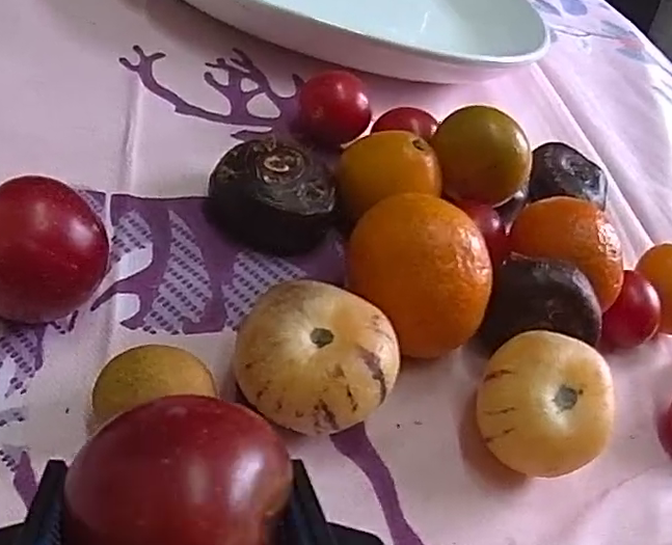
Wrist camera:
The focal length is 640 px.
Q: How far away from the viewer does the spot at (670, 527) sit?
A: 18.6 centimetres
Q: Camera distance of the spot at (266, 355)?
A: 15.1 centimetres
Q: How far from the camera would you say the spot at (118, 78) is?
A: 24.8 centimetres
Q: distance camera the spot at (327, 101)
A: 24.3 centimetres
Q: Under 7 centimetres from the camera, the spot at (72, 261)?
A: no
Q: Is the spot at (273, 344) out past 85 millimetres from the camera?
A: yes
